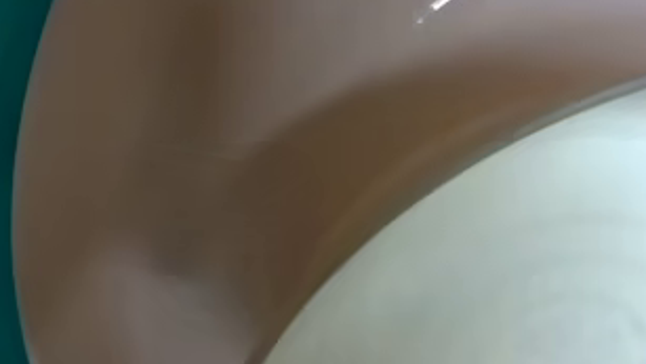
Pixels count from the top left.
Input: How much distance lies between the plate near (182, 123) and the bowl near (581, 335), point to point (centimetres)? A rough figure will do. Just the number.
Output: 8
Input: distance from camera to the plate near (182, 123) (centimetres)? A rough figure will do. Just the number.
Output: 11
Input: For this image, determine the depth of the bowl near (581, 335). Use centimetres. A rough figure will do. Just the number.
Output: 12
Input: Let me check the distance from point (240, 154) to point (541, 253). Use centimetres. A rough figure will do. Just the number.
Output: 5
Input: What's the distance between point (346, 154) and point (156, 362) (centimetres)? A rough figure will do. Just the number.
Output: 5
Input: From the camera, how far is point (240, 154) (centimetres)? A rough figure will do. Just the number.
Output: 11
Input: What distance separates point (346, 154) from the camera (centimetres)? A rough figure will do. Just the number.
Output: 11
